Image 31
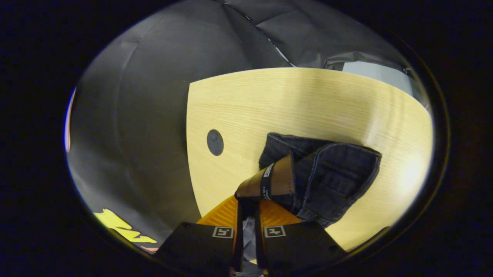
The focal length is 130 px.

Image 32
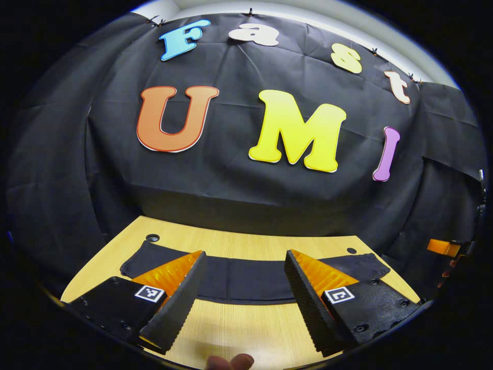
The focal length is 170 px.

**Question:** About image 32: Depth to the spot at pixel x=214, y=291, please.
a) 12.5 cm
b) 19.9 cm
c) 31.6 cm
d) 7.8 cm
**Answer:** c

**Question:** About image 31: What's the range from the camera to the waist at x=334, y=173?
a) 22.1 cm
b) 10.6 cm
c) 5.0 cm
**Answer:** b

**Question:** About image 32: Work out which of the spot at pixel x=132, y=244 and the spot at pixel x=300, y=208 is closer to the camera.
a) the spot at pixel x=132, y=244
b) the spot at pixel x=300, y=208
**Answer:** a

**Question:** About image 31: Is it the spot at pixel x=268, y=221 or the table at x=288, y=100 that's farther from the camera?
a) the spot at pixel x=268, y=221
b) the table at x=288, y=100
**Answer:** b

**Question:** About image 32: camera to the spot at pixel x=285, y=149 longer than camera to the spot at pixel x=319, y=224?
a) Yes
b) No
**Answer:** b

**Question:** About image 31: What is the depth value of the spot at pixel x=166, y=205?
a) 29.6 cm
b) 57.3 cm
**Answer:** a

